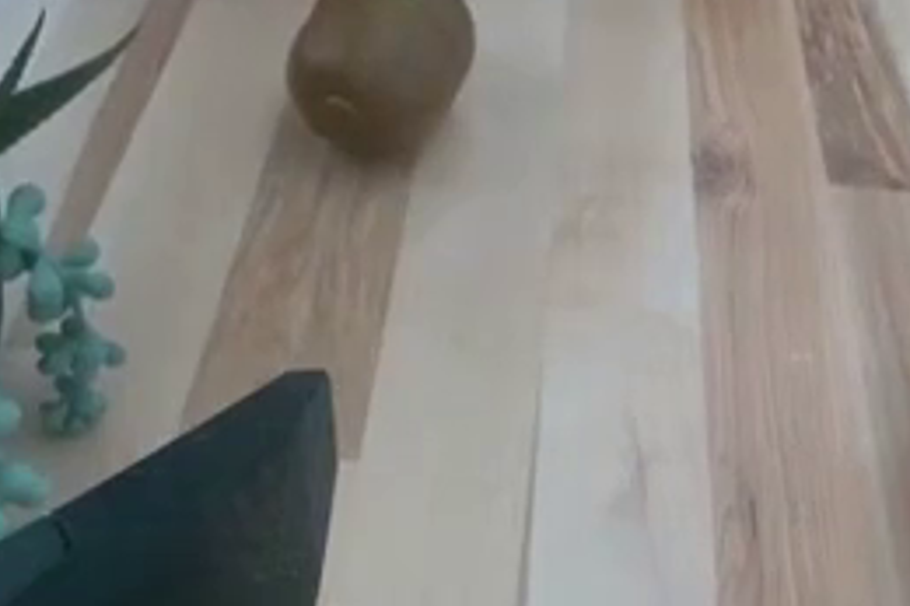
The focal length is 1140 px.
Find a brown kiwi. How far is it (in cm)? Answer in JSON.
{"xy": [383, 43], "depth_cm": 33.4}
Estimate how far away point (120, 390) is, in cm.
29.0
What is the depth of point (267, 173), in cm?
35.0
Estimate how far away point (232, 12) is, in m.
0.41
